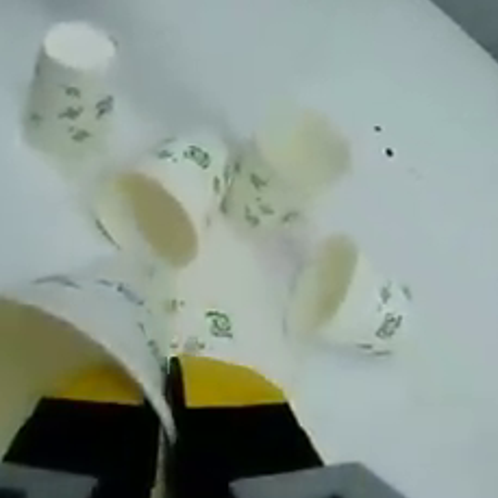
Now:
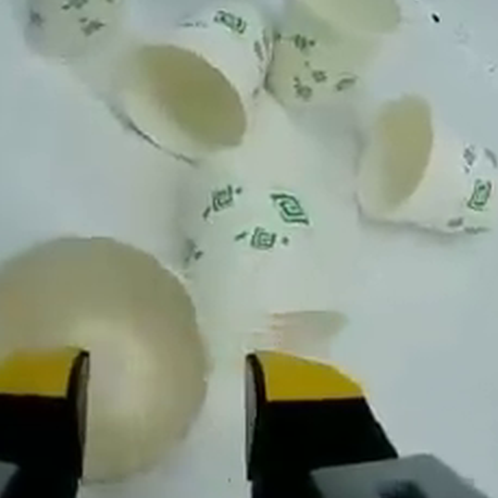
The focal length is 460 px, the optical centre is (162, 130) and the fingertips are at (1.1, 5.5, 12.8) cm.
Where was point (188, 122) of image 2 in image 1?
[149, 236]
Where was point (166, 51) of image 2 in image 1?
[137, 178]
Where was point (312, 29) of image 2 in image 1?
[265, 172]
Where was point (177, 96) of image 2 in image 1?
[142, 214]
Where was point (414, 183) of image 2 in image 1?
[330, 313]
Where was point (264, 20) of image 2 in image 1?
[228, 155]
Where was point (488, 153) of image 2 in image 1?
[404, 290]
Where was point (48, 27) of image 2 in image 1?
[43, 126]
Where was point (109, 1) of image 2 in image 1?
[99, 116]
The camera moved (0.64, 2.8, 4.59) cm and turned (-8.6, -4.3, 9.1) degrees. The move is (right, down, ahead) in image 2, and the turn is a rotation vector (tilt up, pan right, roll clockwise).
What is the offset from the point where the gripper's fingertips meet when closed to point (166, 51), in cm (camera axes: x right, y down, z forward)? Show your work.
Same point in image 1: (137, 178)
Lens distortion: small
Without the rotation = (137, 178) rotated by (8.6, 4.3, -9.1) degrees = (174, 110)
Parallax in y = 110 - 51 = 59 px
Pixels from centre = 110 - 130 = -20 px
Depth = (focal length * move down - pixels from centre * move ahead) / parallax = (460 * 2.8 - (-20) * 4.59) / 59 = (1288 - (-91.8)) / 59 = 1379.8 / 59 = 23.4 cm
Right of the camera = (x - centre x) * depth / focal length = (166 - 162) * 23.4 / 460 = 0.2 cm
Down from the camera = (y - centre y) * depth / focal length = (51 - 130) * 23.4 / 460 = -4.0 cm
Offset = (right, down, depth) - fingertips = (0.2, -4.0, 23.4) - (1.1, 5.5, 12.8) = (-0.9, -9.5, 10.6) cm
Between the fingers? no
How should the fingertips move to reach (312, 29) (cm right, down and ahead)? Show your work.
Same point in image 1: (265, 172)
Lens distortion: too large to triangulate
Depth by eye ≈ 23.9 cm
Right of the camera ≈ 8.2 cm
Down from the camera ≈ -5.6 cm
Offset = (right, down, depth) - fingertips = (8.2, -5.6, 23.9) - (1.1, 5.5, 12.8) = (7.1, -11.1, 11.1) cm
Between the fingers? no
